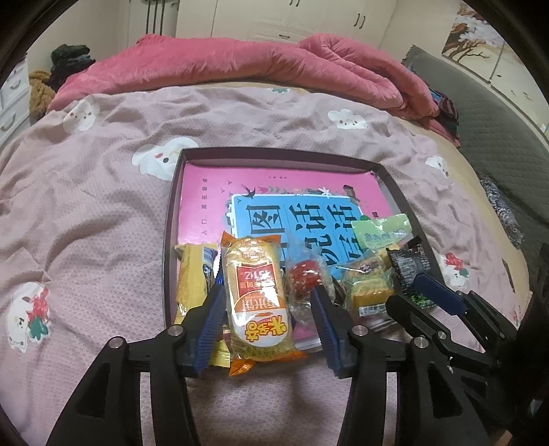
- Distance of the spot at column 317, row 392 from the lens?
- 14 cm
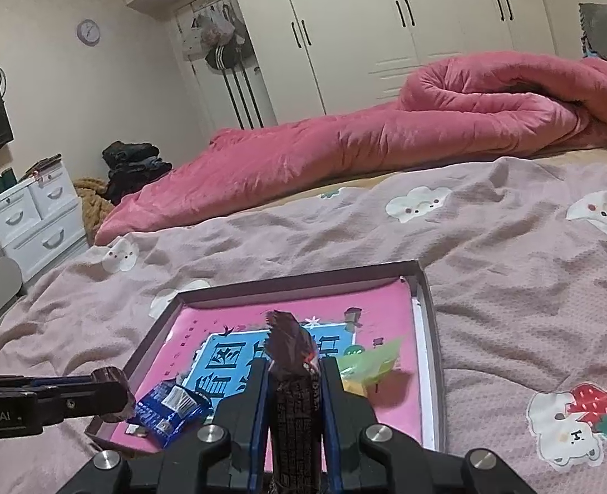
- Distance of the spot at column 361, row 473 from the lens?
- 6 cm
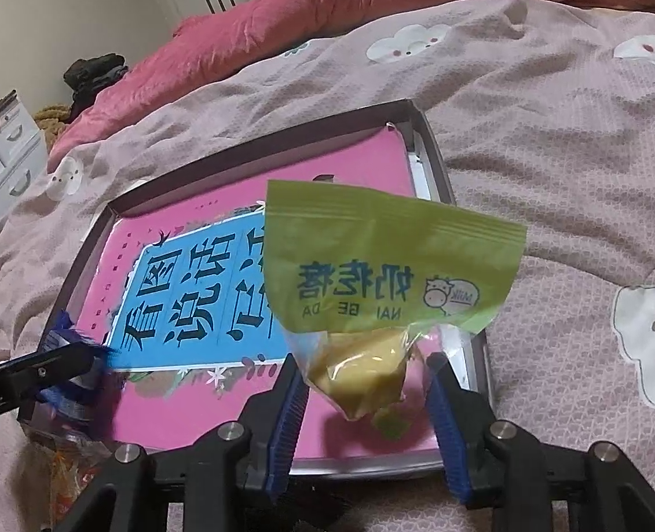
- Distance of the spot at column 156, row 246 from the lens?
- 27 cm
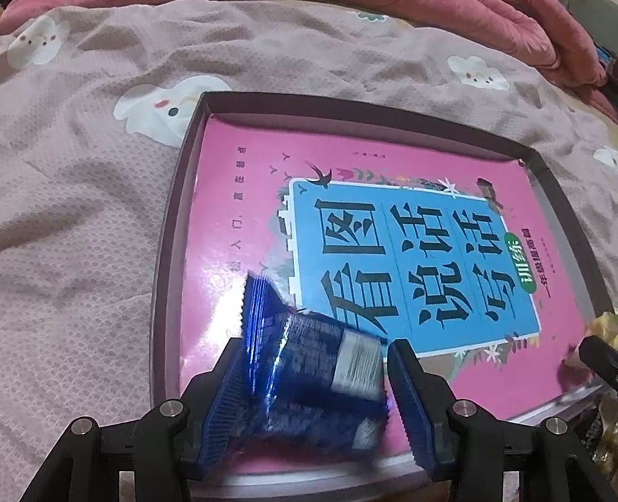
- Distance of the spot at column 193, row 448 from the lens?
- 6 cm
